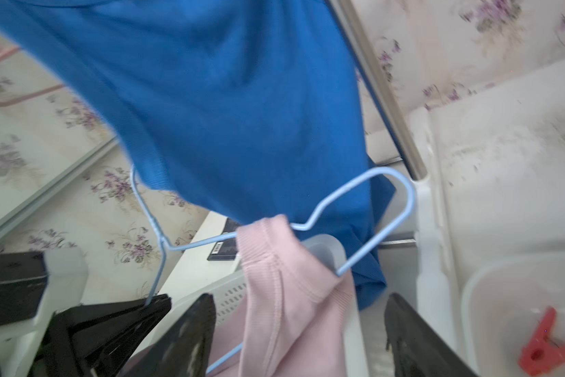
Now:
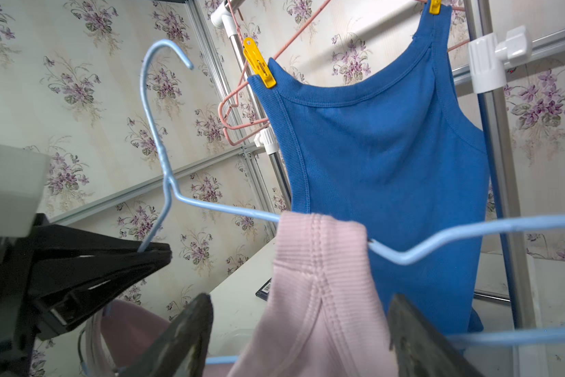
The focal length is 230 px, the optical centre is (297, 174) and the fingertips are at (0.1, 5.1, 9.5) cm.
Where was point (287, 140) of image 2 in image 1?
[65, 63]
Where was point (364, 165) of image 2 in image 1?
[207, 69]
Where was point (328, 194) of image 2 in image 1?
[167, 116]
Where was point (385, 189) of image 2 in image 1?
[246, 90]
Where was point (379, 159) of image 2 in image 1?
[222, 54]
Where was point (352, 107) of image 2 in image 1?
out of view
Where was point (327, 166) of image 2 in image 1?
[150, 82]
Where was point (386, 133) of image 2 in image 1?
[210, 16]
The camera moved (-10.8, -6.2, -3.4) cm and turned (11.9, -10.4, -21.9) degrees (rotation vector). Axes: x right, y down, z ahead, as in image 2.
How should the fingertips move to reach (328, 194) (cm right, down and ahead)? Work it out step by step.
Match in image 1: (167, 116)
Lens distortion: small
With the camera's turn undone = (167, 116) rotated by (-11.9, 10.4, 21.9) degrees = (239, 135)
Disparity in x = 239 − 328 = -89 px
Pixels from centre = 239 − 297 = -58 px
Depth = (focal length × move right − pixels from centre × move ahead) / disparity = (230 × (-10.8) − (-58) × (-3.4)) / (-89) = (-2484 − 197.2) / (-89) = -2681.2 / (-89) = 30.1 cm
Right of the camera ≈ 4.1 cm
Down from the camera ≈ 2.4 cm
From the fingertips = (right, down, depth) − fingertips = (4.1, 2.4, 30.1) − (0.1, 5.1, 9.5) = (4.0, -2.7, 20.6) cm
Between the fingers? no
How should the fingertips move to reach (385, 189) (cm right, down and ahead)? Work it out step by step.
Match in image 1: (246, 90)
Lens distortion: small
With the camera's turn undone = (246, 90) rotated by (-11.9, 10.4, 21.9) degrees = (313, 136)
Disparity in x = 313 − 385 = -72 px
Pixels from centre = 313 − 297 = 16 px
Depth = (focal length × move right − pixels from centre × move ahead) / disparity = (230 × (-10.8) − 16 × (-3.4)) / (-72) = (-2484 − (-54.4)) / (-72) = -2429.6 / (-72) = 33.7 cm
Right of the camera ≈ 12.9 cm
Down from the camera ≈ 1.9 cm
From the fingertips = (right, down, depth) − fingertips = (12.9, 1.9, 33.7) − (0.1, 5.1, 9.5) = (12.8, -3.2, 24.2) cm
Between the fingers? no
